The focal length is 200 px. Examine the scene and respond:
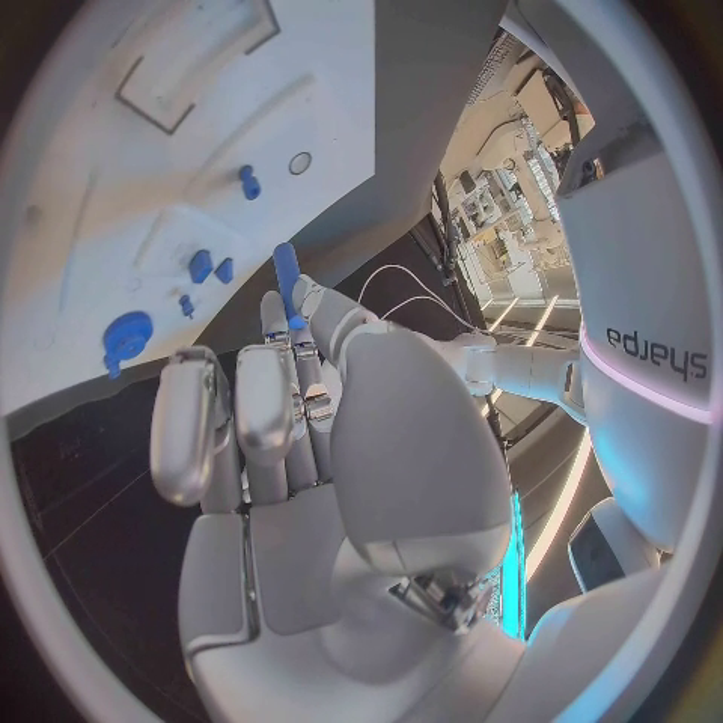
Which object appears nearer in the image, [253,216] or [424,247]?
[253,216]

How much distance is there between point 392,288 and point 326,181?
49.1cm

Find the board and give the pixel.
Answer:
(181, 136)

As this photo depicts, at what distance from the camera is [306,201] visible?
0.210 m

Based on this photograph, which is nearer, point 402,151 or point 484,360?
point 402,151

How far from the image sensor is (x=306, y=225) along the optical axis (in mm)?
259

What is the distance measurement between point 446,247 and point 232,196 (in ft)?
2.268

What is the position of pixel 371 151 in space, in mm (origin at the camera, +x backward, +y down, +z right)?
(-192, -198, 20)

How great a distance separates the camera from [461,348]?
414mm

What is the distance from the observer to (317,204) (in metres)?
0.228

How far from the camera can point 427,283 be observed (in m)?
0.666

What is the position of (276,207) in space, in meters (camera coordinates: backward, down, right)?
(-0.185, -0.131, -0.083)

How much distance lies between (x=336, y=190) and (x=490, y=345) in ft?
1.296

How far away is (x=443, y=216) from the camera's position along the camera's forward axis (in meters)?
0.578

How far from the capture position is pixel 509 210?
2254mm

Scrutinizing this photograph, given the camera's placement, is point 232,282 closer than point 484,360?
Yes

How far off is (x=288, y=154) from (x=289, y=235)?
12.6 centimetres

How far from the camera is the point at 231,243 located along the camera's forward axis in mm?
182
